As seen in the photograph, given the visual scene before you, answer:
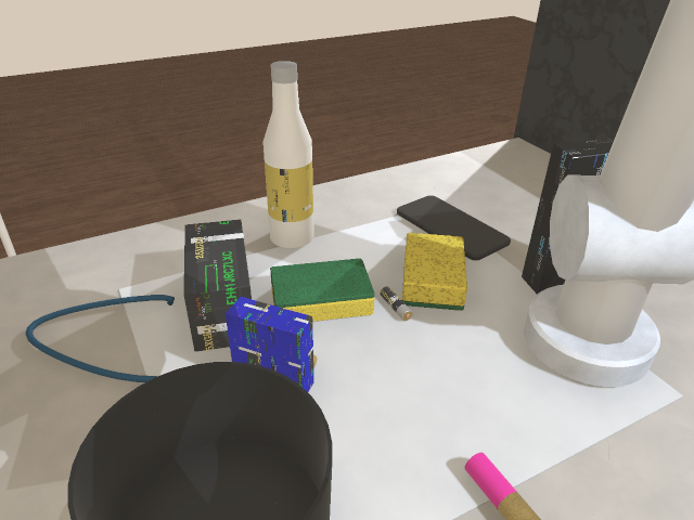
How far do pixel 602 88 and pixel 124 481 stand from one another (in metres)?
0.853

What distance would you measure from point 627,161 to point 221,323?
0.399 m

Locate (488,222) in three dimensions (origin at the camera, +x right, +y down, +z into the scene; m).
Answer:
(0.204, -0.054, 0.815)

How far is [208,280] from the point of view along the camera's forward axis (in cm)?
56.2

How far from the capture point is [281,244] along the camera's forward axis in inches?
29.53

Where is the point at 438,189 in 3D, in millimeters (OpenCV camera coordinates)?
(146, -113, 898)

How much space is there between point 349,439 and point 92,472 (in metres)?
0.210

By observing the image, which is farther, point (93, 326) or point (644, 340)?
point (93, 326)

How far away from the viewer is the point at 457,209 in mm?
825

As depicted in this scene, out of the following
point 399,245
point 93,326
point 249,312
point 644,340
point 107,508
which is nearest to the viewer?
point 107,508

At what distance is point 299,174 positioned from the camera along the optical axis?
2.277ft

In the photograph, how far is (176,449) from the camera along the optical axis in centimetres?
47.6

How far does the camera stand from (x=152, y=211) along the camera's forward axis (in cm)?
256.8

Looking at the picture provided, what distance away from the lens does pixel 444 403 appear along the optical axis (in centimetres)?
53.7

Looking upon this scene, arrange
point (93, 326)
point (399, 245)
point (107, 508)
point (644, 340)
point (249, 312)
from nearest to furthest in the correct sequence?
point (107, 508), point (249, 312), point (644, 340), point (93, 326), point (399, 245)

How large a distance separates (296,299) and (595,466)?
326mm

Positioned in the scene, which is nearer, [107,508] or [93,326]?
[107,508]

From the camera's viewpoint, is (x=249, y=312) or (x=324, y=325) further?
(x=324, y=325)

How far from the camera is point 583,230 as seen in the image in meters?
0.487

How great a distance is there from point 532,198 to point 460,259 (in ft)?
0.883

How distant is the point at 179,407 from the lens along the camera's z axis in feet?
1.494

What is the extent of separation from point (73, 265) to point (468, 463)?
534 millimetres

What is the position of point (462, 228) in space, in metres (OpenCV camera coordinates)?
(0.160, -0.044, 0.783)
